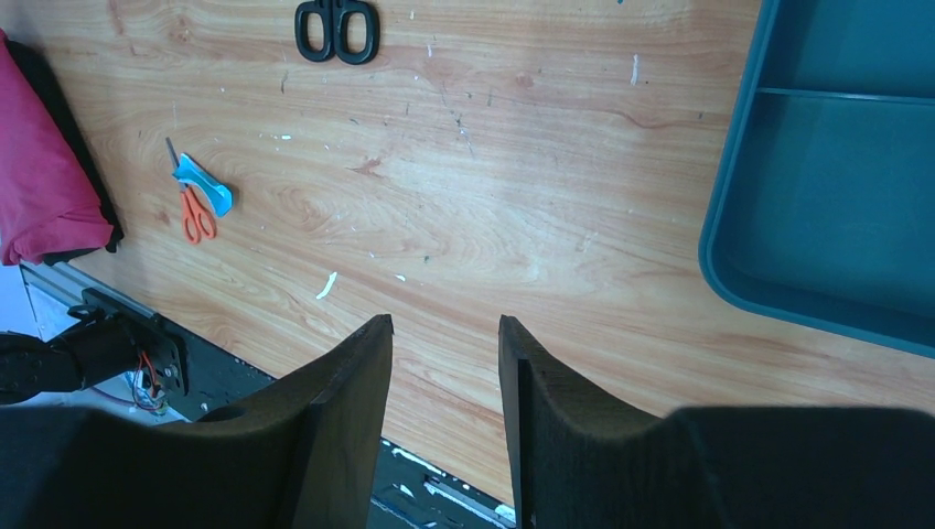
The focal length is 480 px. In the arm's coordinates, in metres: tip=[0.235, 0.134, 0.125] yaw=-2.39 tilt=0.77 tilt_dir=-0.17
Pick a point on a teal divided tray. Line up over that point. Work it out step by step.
Teal divided tray: pixel (837, 165)
Spot straight below the gripper: (563, 249)
Offset right in the picture ≈ 0.104 m
Offset up in the picture ≈ 0.045 m
Picture right, in the arm's axes = (cos(yaw), sin(yaw)) = (cos(-2.39), sin(-2.39)) = (-0.731, -0.683)
Picture up, in the arm's axes = (-sin(yaw), cos(yaw)) = (0.683, -0.731)
Move = offset right × picture right + offset up × picture up = 0.104 × (-0.731, -0.683) + 0.045 × (0.683, -0.731) = (-0.045, -0.104) m
Goal = tip + move = (0.235, 0.134) + (-0.045, -0.104) = (0.190, 0.030) m
Distance to move = √((-0.045)² + (-0.104)²) = 0.113 m
Lined up already (within 0.02 m)? 0.113 ≥ 0.02, so no
